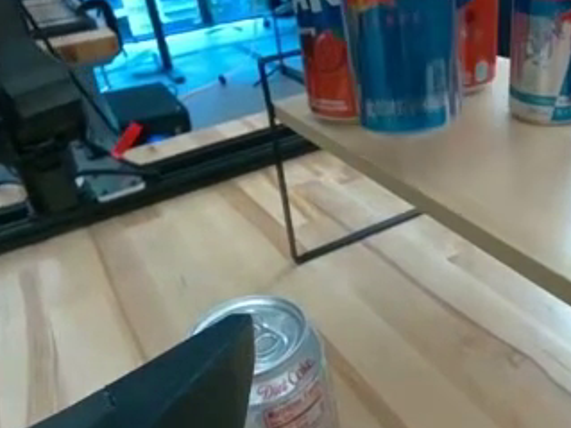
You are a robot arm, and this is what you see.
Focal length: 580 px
distance camera the surface at (190, 199)
[A] 23.9 cm
[B] 69.2 cm
[C] 14.1 cm
[D] 40.7 cm

B

Need the closer of the surface at (441, 74) and the surface at (43, 178) to the camera.
[A] the surface at (43, 178)
[B] the surface at (441, 74)

B

Depth reading at the surface at (423, 346)?
[A] 40.8 cm
[B] 106.3 cm
[C] 171.7 cm
[D] 65.9 cm

A

If I'm looking through this camera, how far away is the surface at (489, 43)?
[A] 39.6 cm
[B] 73.4 cm

A

From where this photo was taken, how far away is the surface at (441, 330)?
[A] 77.2 cm
[B] 41.9 cm

B

